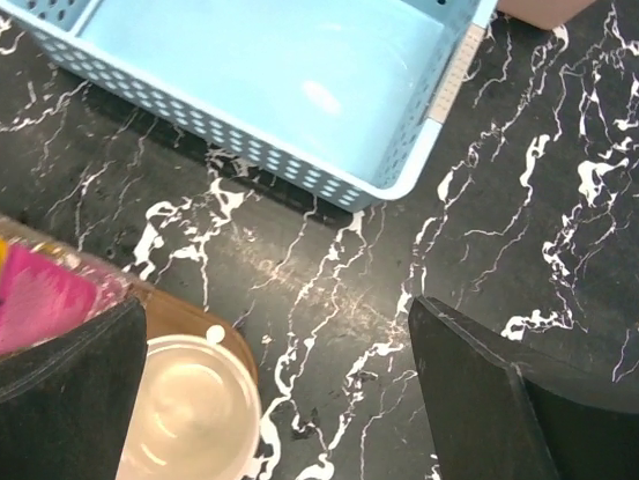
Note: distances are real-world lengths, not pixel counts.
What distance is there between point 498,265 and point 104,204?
312 mm

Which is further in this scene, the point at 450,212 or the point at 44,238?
the point at 450,212

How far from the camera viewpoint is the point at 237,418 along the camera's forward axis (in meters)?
0.234

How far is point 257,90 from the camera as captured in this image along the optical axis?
39.9 cm

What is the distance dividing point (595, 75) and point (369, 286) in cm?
28.4

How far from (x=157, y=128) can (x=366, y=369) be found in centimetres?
24.5

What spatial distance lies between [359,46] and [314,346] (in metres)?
0.247

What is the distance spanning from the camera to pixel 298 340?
14.71 inches

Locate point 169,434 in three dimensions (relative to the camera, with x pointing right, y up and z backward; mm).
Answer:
(-70, -90, -228)

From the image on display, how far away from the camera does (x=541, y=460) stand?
0.252 ft

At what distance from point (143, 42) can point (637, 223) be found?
436mm

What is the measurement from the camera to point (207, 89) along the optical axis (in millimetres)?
392

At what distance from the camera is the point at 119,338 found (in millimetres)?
120

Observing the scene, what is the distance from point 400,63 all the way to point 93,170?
263 mm

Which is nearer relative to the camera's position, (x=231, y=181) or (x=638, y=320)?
(x=231, y=181)

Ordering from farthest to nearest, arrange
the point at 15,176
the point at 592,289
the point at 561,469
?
the point at 592,289
the point at 15,176
the point at 561,469

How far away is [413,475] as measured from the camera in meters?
0.371

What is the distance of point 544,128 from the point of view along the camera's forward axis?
1.445ft

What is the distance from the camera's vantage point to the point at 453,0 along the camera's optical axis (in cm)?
41.1

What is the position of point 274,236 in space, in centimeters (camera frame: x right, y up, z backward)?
(-3.5, 0.3, -38.4)

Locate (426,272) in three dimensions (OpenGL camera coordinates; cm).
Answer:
(8.3, -2.5, -40.0)

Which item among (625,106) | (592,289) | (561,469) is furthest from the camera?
(625,106)

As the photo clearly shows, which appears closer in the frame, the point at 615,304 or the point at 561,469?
the point at 561,469
